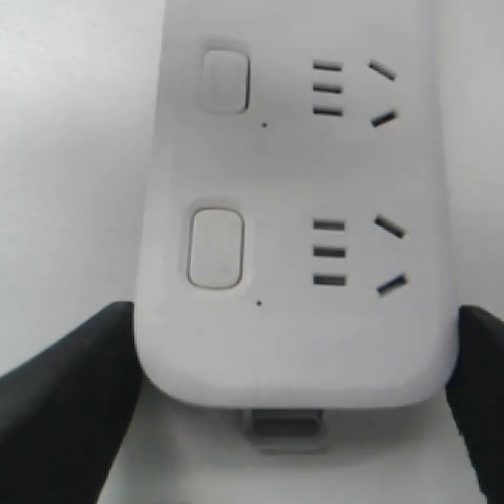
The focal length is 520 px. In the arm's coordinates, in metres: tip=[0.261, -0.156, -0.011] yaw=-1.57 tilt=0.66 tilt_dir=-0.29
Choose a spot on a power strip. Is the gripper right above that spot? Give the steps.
Power strip: pixel (294, 210)
Going straight down, the gripper lands at: (299, 366)
Error right in the image ≈ -0.007 m
Error up in the image ≈ 0.030 m
Image right, in the arm's axes = (cos(yaw), sin(yaw)) = (cos(-1.57), sin(-1.57)) = (0.001, -1.000)
Image up, in the arm's axes = (-sin(yaw), cos(yaw)) = (1.000, 0.001)
Move = error right × image right + error up × image up = -0.007 × (0.001, -1.000) + 0.030 × (1.000, 0.001) = (0.030, 0.007) m
Goal = tip + move = (0.261, -0.156) + (0.030, 0.007) = (0.291, -0.149) m
Distance to move = √(0.030² + 0.007²) = 0.031 m
Lined up (within 0.02 m)? 0.031 ≥ 0.02, so no
